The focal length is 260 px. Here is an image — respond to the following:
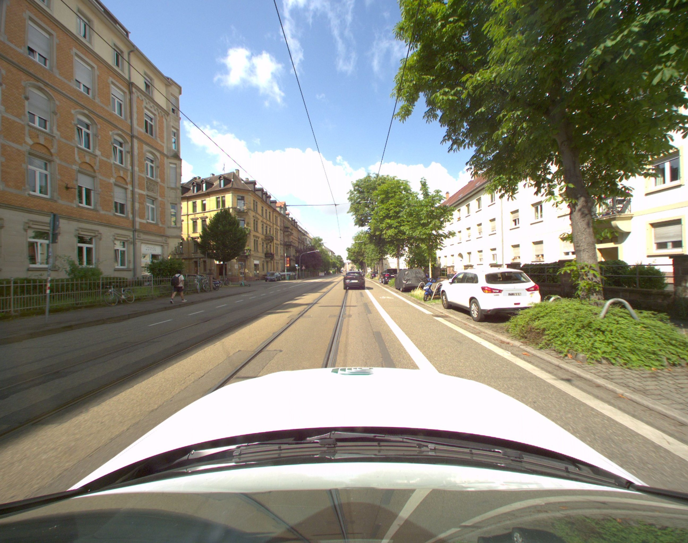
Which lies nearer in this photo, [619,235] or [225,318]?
[225,318]

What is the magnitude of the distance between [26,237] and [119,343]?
15.0 m

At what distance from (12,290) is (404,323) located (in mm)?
13466

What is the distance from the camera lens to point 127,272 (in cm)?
2008

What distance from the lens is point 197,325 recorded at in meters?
7.68

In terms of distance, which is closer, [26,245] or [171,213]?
[26,245]

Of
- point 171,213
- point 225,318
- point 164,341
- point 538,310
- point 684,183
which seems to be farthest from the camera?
point 171,213

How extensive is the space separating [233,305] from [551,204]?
483 inches

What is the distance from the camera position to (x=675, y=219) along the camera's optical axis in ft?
38.2

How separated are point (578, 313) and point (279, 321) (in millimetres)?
7213

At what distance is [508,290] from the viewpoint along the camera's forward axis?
7.44 meters

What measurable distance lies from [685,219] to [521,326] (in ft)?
40.7

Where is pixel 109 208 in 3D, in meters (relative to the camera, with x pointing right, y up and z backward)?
(-17.38, 4.41, -18.68)

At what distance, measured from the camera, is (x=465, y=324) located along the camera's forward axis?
7692mm

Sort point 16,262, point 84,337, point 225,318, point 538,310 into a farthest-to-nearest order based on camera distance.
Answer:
point 16,262
point 225,318
point 84,337
point 538,310

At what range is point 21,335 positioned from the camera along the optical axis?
6850 mm

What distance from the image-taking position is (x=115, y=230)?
62.6ft

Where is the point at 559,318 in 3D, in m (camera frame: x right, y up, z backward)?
(4.10, -0.93, -5.00)

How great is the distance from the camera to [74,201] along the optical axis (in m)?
16.3

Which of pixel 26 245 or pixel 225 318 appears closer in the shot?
pixel 225 318

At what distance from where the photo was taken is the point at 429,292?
43.8 ft

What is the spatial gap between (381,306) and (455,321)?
354cm

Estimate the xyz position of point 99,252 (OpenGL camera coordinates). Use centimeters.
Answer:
(-1731, 121, -1787)
